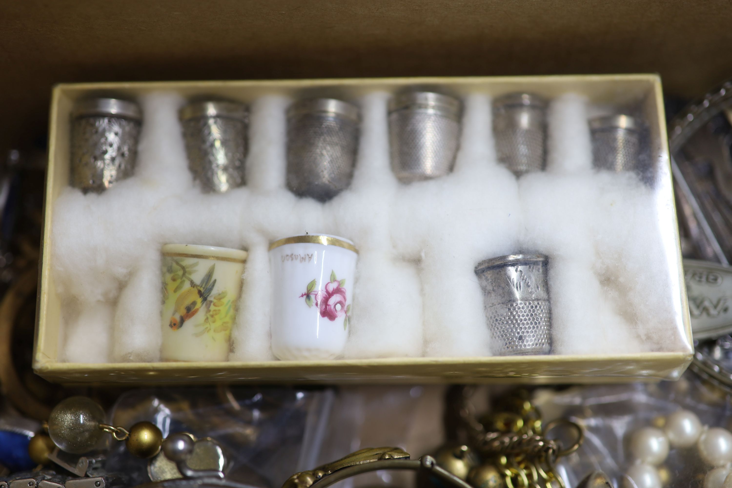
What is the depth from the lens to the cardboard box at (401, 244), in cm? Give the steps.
Edge pixels: (45, 228), (678, 228)
Actual span parallel to the image plane ≈ 13.9 cm
Span in the image = 678 - 45 = 633 px
Focal length ≈ 1020 px
Distance = focal length × actual span / span in the image = 1020 × 13.9 / 633 = 22.4 cm
